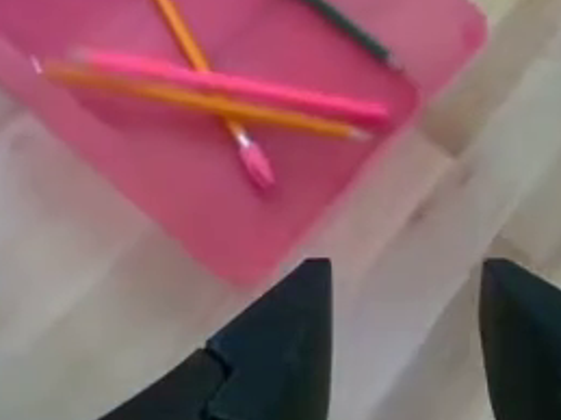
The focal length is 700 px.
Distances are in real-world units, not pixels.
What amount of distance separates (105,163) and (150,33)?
86 millimetres

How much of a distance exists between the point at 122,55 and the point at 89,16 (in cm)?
3.1

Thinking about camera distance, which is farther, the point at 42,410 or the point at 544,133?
the point at 544,133

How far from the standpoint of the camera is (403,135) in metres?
0.395

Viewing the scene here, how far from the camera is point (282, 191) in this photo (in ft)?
1.203

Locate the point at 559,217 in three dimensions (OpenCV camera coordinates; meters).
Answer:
(0.161, 0.004, 0.391)

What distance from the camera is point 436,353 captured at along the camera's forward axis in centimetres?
34.5

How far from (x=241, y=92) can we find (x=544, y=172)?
18.4 centimetres

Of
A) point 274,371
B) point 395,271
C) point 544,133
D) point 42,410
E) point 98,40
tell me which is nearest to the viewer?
point 274,371

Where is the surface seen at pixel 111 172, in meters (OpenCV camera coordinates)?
(-0.082, -0.019, 0.353)

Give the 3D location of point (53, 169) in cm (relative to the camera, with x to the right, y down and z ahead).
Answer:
(-10.9, -2.0, 35.2)

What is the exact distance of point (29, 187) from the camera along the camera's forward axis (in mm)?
346

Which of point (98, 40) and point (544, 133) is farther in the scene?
point (544, 133)

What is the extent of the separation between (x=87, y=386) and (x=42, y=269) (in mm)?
57

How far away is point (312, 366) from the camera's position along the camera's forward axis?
3.18 inches

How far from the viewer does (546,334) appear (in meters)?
0.078

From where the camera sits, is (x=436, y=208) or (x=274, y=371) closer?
(x=274, y=371)

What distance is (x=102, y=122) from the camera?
36.4 cm

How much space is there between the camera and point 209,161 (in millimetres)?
366

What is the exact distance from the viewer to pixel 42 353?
316 millimetres

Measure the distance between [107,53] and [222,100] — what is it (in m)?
0.068

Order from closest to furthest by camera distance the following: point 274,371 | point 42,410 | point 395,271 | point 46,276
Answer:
point 274,371 < point 42,410 < point 46,276 < point 395,271

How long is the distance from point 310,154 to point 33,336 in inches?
6.33
